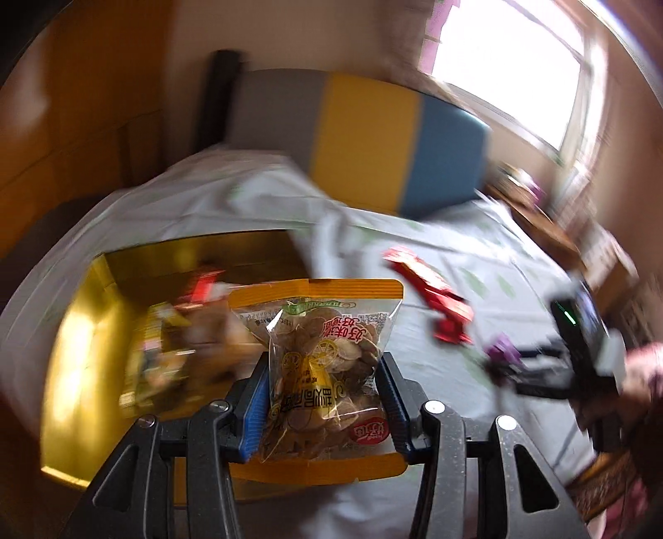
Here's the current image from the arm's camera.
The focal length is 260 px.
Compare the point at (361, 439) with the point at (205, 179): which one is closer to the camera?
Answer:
The point at (361, 439).
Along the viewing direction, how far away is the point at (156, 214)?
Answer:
About 15.4 inches.
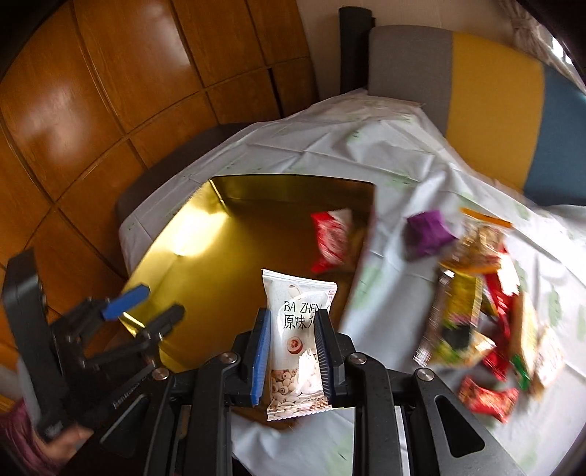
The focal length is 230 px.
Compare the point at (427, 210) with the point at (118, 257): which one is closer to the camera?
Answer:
The point at (427, 210).
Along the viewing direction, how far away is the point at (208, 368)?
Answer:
About 2.7 inches.
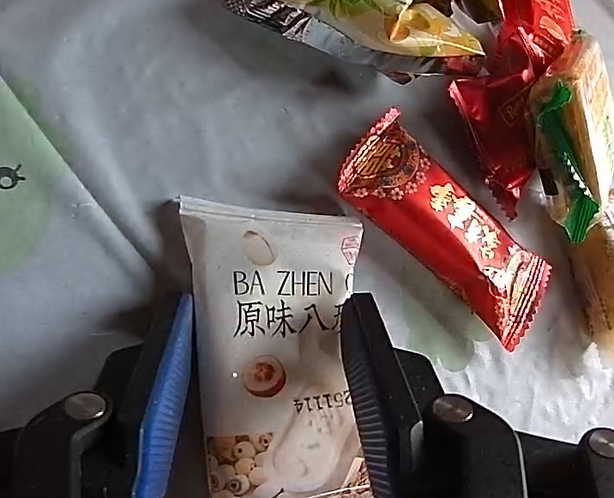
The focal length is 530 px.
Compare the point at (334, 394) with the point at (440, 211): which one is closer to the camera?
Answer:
The point at (334, 394).
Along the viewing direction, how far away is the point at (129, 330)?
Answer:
About 4.7 inches.
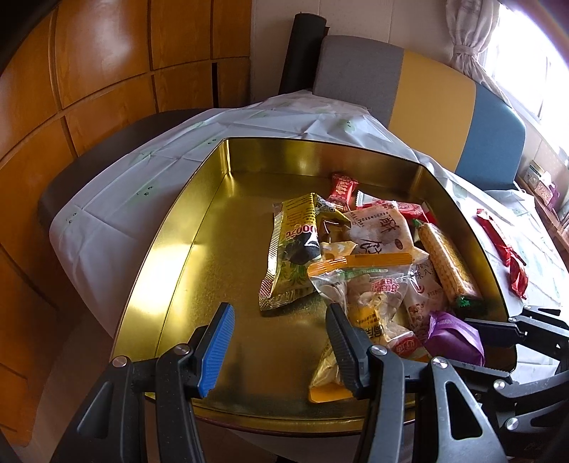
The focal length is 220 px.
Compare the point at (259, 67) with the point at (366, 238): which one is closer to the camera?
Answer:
The point at (366, 238).
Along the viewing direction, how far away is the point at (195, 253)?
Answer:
About 7.4 inches.
